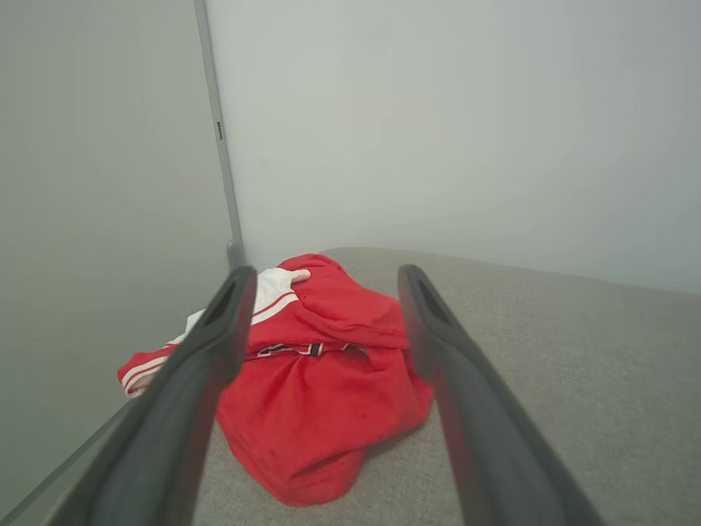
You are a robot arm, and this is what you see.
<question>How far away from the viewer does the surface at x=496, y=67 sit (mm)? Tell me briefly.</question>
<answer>530 mm from the camera.</answer>
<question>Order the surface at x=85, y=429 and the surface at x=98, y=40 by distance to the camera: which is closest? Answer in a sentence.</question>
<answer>It's the surface at x=98, y=40.</answer>
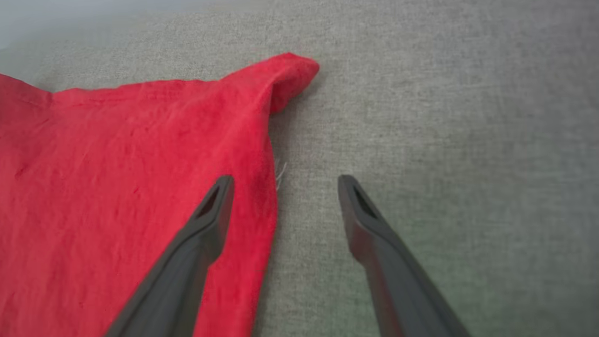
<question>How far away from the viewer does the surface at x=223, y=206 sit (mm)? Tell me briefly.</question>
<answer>86 mm from the camera.</answer>
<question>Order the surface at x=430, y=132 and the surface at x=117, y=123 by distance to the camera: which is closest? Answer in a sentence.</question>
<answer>It's the surface at x=430, y=132.</answer>
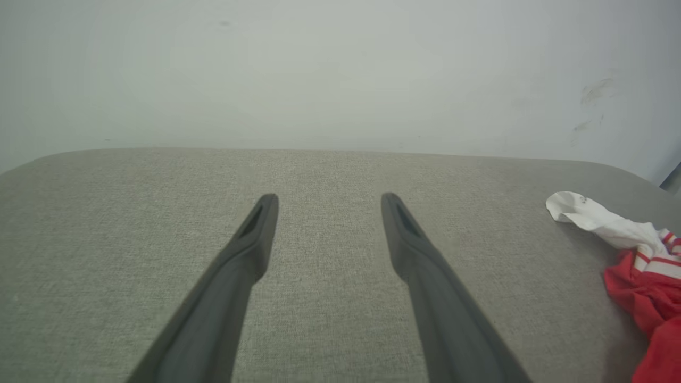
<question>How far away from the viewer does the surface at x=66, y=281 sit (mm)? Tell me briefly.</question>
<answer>186 mm from the camera.</answer>
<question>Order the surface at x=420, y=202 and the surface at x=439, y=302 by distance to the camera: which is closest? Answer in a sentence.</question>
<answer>It's the surface at x=439, y=302.</answer>
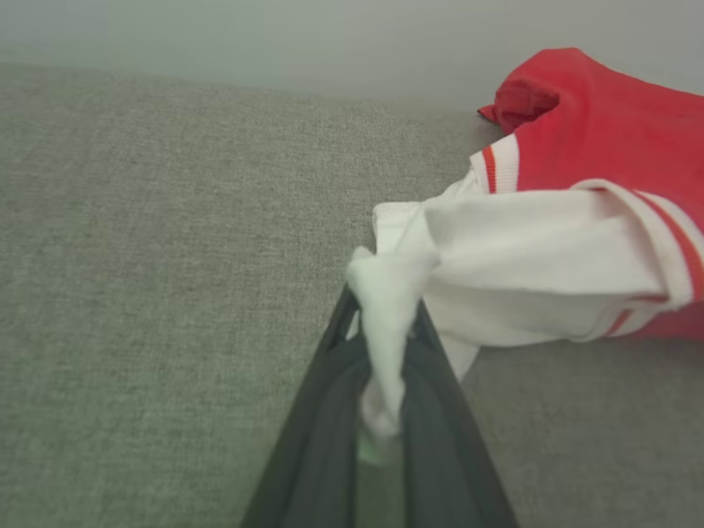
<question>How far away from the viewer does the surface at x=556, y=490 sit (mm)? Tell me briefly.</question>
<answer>123 mm from the camera.</answer>
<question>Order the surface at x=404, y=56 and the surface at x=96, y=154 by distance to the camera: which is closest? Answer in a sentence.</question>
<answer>It's the surface at x=96, y=154.</answer>
